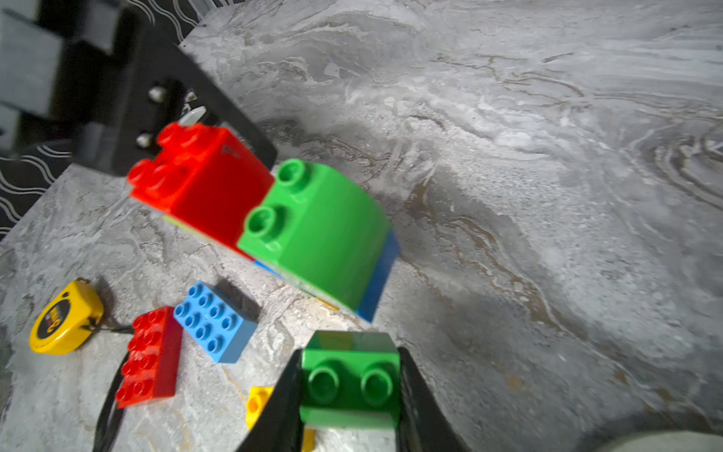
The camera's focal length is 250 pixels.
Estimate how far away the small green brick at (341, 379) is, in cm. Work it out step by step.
True size ≈ 3.0 cm
Opposite edges: (304, 379), (399, 381)
Size in pixels = √((399 − 304)² + (381 − 379)²) = 95 px
Depth = focal length × true size ÷ size in pixels = 250 × 3.0 ÷ 95 = 7.9 cm
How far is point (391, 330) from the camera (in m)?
0.17
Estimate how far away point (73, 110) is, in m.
0.10
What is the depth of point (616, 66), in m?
0.20
